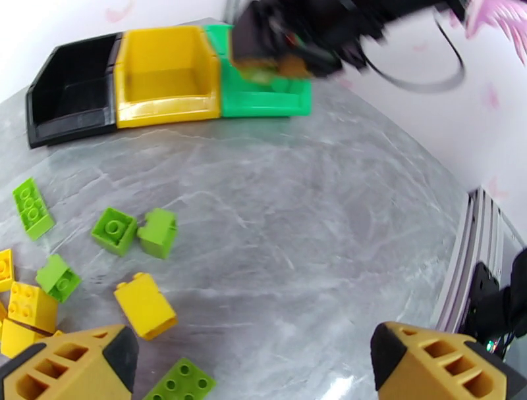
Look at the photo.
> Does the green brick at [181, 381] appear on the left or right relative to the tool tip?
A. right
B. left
B
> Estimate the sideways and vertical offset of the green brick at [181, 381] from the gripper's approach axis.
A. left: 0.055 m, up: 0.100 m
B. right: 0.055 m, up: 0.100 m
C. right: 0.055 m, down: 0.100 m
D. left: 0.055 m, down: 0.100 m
D
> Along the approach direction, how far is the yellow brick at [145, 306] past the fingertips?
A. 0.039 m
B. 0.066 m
B
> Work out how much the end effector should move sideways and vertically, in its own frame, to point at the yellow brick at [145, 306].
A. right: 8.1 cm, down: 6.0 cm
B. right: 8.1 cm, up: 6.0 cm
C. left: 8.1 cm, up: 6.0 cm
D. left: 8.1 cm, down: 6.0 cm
D
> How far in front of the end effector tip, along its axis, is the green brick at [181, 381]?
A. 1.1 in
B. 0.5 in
A
